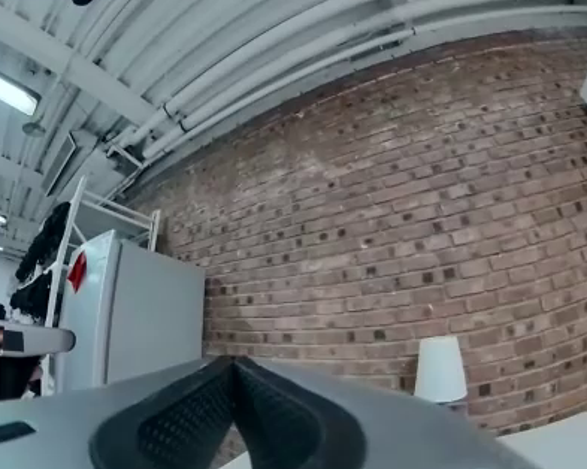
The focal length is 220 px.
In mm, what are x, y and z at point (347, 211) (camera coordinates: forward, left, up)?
(999, -234, 100)

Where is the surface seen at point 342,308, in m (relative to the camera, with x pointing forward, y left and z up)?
(0.871, -0.198, -0.283)

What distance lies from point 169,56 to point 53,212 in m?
1.351

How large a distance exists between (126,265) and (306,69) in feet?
4.506

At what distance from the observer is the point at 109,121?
5.055 feet

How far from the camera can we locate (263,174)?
1.268 m

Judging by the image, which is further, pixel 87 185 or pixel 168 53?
pixel 87 185

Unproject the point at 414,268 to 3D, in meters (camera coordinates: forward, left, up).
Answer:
(0.822, -0.449, -0.118)

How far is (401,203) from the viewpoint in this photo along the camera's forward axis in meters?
0.917

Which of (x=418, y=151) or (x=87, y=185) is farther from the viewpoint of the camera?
(x=87, y=185)

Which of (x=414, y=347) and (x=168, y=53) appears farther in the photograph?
(x=168, y=53)

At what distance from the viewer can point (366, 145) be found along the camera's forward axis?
1064mm

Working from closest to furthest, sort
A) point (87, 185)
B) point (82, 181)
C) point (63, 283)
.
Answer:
point (63, 283), point (82, 181), point (87, 185)

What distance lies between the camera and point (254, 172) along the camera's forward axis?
1.302 metres

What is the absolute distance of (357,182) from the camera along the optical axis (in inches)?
40.17

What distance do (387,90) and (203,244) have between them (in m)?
1.353

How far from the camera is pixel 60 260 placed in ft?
2.481

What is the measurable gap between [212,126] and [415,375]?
1.888 meters

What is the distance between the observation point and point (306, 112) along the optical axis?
4.237ft

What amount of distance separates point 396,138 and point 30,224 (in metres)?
5.673

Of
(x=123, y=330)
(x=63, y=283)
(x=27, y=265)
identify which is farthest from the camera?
(x=27, y=265)

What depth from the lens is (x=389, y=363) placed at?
0.739 m

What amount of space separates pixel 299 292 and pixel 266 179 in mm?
643
